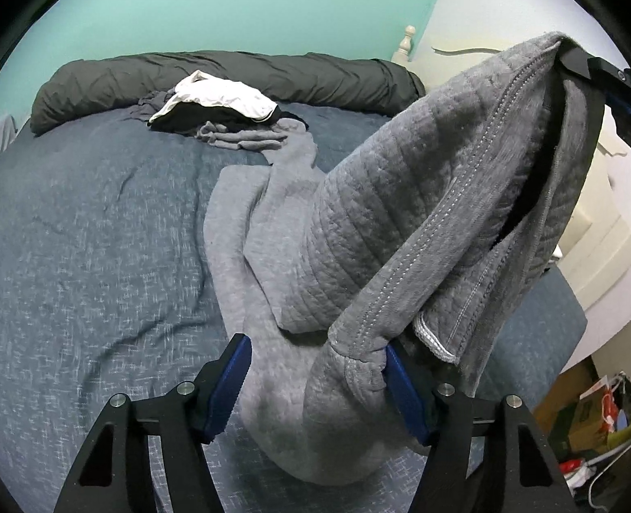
I want to know how far the spot at (147, 270) is from the camera. (Unit: cm)
That's 26.6 centimeters.
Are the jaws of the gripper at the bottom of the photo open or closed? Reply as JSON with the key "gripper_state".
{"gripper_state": "open"}
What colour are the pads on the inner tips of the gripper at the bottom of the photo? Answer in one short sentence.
The pads are blue.
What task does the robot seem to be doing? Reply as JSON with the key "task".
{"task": "handling clothes on a bed, perhaps to fold or sort them"}
